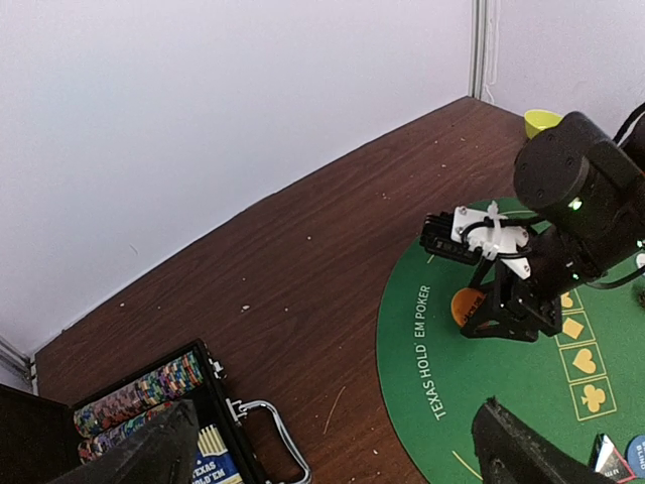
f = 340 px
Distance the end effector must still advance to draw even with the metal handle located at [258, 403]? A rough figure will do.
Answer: ~16 cm
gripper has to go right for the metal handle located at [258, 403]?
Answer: no
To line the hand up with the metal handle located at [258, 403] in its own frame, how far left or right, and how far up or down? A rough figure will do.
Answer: left 8 cm, down 19 cm
